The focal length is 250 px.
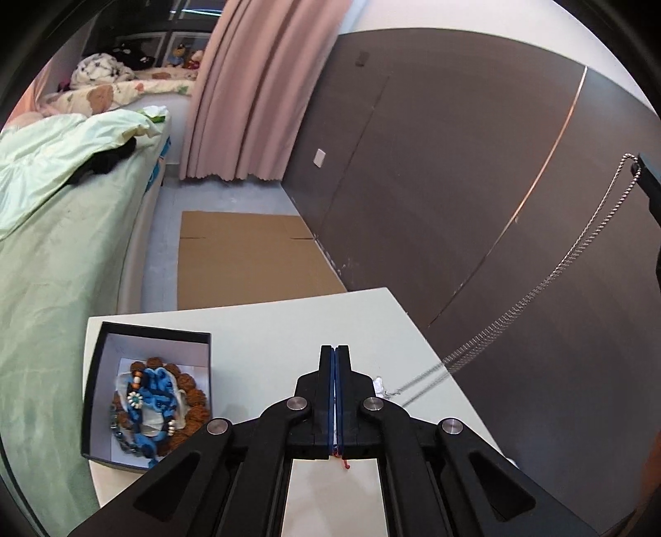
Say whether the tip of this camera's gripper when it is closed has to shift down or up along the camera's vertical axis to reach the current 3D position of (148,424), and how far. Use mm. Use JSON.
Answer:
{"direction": "down", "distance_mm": 68}

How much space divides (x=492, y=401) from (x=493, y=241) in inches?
17.32

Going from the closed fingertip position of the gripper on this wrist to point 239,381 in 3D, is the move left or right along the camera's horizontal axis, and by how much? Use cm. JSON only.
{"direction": "left", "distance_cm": 9.2}

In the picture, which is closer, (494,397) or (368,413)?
(368,413)

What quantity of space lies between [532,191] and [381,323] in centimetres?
51.6

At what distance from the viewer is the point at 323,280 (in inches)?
43.43

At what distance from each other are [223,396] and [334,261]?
1006 millimetres

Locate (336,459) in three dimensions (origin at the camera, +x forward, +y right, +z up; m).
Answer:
(0.203, 0.004, -0.165)

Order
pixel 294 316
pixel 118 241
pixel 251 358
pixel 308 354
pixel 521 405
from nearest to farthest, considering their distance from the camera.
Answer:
pixel 251 358 < pixel 308 354 < pixel 294 316 < pixel 118 241 < pixel 521 405

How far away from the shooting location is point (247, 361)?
248 millimetres

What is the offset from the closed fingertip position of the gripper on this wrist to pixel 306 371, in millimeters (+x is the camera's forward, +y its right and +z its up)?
(135, -28, -57)

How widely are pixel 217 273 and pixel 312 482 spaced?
0.877 metres

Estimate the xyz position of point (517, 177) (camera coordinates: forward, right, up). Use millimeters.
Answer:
(474, 469, 280)

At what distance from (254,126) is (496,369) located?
160.1 cm

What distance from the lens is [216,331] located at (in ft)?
0.846

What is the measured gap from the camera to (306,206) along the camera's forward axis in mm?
1394

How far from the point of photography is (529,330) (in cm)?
48.2

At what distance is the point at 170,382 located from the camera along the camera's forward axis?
0.574 feet

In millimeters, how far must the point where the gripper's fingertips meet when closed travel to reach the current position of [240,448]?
73

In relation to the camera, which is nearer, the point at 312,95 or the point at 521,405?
the point at 521,405

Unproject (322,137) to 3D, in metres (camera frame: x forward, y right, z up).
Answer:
(1.216, -0.052, 0.817)

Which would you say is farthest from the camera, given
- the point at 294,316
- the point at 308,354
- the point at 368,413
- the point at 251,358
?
the point at 294,316

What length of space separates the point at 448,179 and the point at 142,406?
2.711ft

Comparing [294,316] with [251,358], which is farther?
[294,316]

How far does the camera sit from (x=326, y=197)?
1210 mm

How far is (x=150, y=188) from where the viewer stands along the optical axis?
0.708 metres

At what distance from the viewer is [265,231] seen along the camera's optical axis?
1.217 meters
